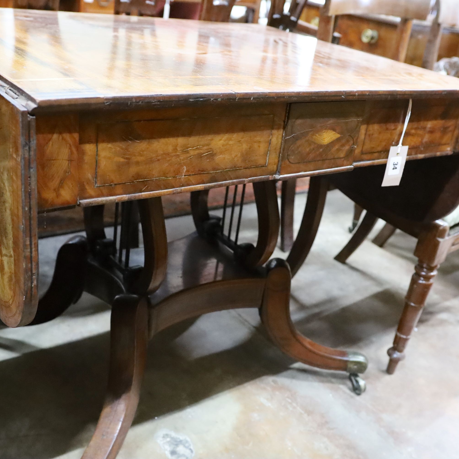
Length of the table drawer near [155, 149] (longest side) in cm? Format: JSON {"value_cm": 35.2}
